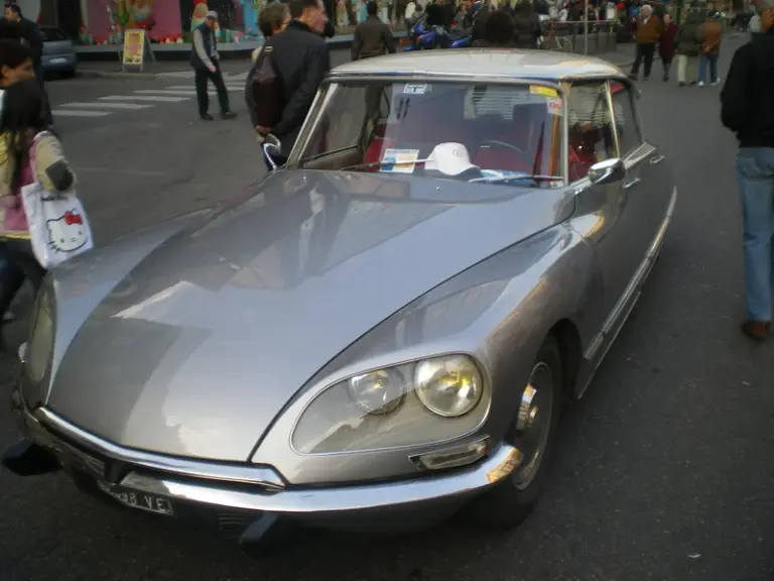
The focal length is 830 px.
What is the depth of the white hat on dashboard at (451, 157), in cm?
379.5
